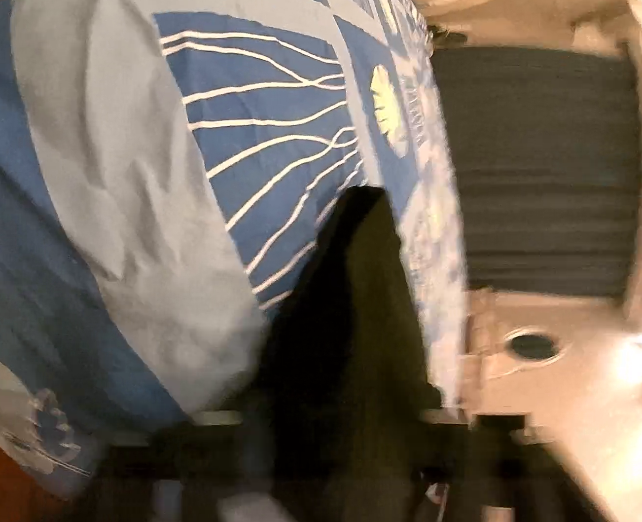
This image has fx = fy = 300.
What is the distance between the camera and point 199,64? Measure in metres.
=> About 0.077 m
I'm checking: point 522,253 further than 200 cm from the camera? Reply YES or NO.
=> YES
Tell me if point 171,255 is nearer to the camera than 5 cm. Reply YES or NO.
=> NO
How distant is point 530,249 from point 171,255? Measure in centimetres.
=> About 357.4 cm
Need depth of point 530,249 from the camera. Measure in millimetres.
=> About 2767 mm
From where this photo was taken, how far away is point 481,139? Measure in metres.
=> About 2.448 m
